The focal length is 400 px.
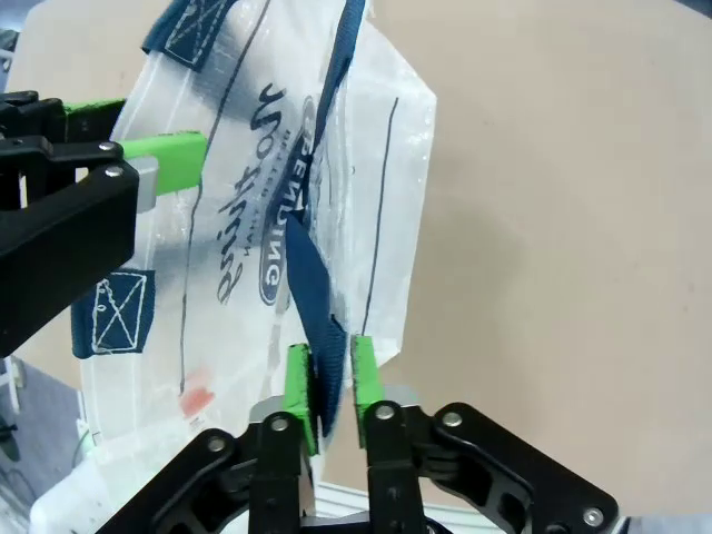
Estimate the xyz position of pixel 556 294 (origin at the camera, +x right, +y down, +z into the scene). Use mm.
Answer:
(189, 18, 346)

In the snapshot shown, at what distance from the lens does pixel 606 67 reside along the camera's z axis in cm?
30.2

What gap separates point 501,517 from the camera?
0.274 ft

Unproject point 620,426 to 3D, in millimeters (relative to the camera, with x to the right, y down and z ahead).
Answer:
(289, 166, 351)

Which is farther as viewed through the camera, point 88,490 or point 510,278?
point 88,490

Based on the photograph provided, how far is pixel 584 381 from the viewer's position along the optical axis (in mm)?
352

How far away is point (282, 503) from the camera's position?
0.072 m

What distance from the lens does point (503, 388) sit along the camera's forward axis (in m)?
0.368

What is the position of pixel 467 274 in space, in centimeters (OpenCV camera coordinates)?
(10.2, -0.1, 35.9)

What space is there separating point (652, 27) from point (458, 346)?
407 millimetres

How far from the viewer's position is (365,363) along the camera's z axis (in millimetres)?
130

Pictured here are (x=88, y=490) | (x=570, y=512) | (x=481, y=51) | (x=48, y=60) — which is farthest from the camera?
(x=88, y=490)

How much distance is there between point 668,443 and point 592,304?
22.4 centimetres

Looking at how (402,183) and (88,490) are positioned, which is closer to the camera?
(402,183)

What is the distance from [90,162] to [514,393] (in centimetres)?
38.9

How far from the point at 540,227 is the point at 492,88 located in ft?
0.447

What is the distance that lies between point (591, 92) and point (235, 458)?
40.3 centimetres

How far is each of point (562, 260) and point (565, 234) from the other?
0.025m

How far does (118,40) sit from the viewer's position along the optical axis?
1.287ft

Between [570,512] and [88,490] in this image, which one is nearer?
[570,512]

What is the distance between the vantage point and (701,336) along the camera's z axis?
32.0 centimetres

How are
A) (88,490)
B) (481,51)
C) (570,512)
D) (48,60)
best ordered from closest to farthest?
(570,512) < (481,51) < (48,60) < (88,490)

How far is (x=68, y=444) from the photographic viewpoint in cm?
163.8
